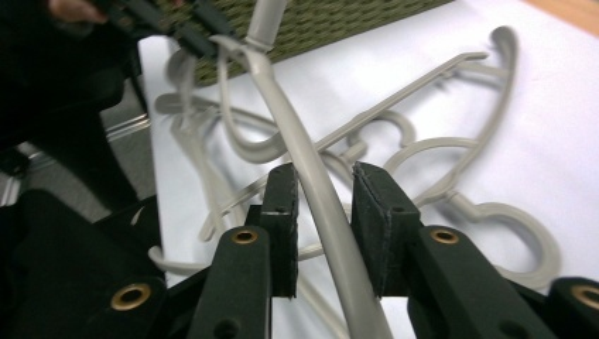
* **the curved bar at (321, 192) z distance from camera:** 102 millimeters.
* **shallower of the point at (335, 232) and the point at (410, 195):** The point at (335, 232).
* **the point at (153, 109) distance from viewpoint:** 374 millimeters.
